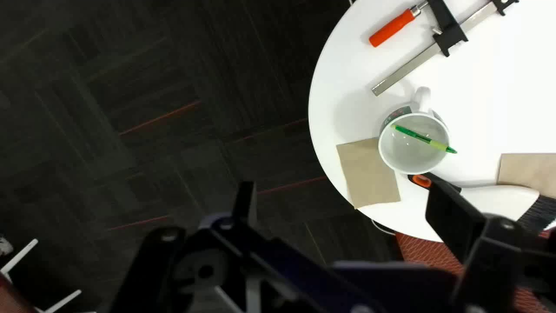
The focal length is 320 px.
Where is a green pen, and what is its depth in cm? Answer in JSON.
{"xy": [402, 129], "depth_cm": 61.0}
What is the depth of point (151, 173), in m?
1.858
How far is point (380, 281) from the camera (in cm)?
9.0
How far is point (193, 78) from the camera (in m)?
1.509
